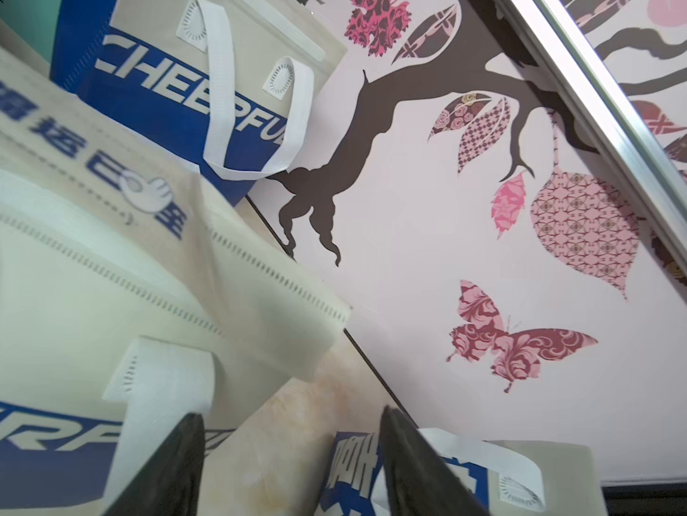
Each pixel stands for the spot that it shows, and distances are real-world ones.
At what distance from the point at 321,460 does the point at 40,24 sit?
1.871ft

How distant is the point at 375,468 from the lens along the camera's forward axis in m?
0.336

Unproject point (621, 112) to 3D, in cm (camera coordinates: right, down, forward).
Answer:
(27.6, -13.9, 36.8)

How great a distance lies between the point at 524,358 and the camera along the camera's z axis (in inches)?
21.03

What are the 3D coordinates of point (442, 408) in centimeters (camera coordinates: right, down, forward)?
(17.3, 25.4, 61.7)

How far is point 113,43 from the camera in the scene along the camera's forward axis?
19.1cm

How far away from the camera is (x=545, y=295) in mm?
489

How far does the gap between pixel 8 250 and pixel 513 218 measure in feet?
1.643

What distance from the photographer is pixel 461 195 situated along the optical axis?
46.7 cm

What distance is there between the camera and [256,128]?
30.9cm

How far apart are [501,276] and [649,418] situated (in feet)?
0.863

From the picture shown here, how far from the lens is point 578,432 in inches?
21.82

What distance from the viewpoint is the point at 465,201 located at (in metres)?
0.468

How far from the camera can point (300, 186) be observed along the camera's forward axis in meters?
0.529

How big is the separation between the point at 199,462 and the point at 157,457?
0.72 inches

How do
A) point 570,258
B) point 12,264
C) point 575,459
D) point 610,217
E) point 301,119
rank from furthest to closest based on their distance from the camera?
point 570,258, point 610,217, point 575,459, point 301,119, point 12,264

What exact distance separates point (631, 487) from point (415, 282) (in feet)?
1.334

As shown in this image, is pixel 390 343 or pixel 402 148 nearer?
pixel 402 148

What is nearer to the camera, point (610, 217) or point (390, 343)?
point (610, 217)

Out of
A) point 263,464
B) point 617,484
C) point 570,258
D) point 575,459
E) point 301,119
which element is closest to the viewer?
point 301,119

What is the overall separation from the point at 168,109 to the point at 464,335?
0.511m

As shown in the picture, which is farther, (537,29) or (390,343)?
(390,343)

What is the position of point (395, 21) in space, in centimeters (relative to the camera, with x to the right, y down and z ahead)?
(6.3, -27.8, 40.6)
